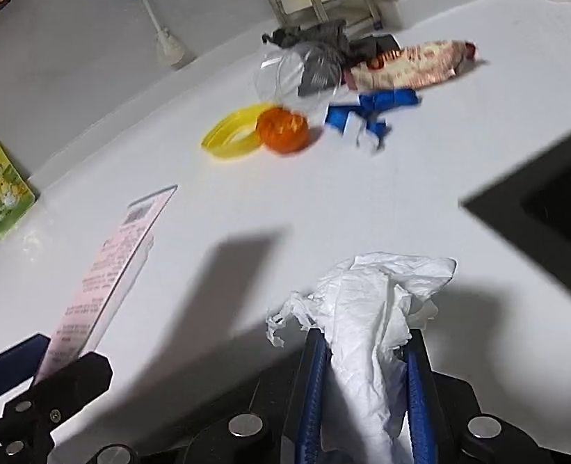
What's the depth of the spot at (570, 71) in this frame?
[A] 0.16 m [B] 0.85 m [C] 0.49 m [D] 0.28 m
D
Any idea how far the spot at (405, 196) is from the spot at (248, 124)?
[A] 0.23 m [B] 0.14 m [C] 0.08 m [D] 0.05 m
A
Which of the spot at (248, 124) or the spot at (464, 91) is the shorter distance from the camera?
[A] the spot at (248, 124) [B] the spot at (464, 91)
B
Is the spot at (405, 196) at less than 0.3 m from the camera?
[A] Yes [B] No
A
Identify whichever of the spot at (128, 111) and the spot at (496, 107) lies farther from the camera.
[A] the spot at (496, 107) [B] the spot at (128, 111)
B
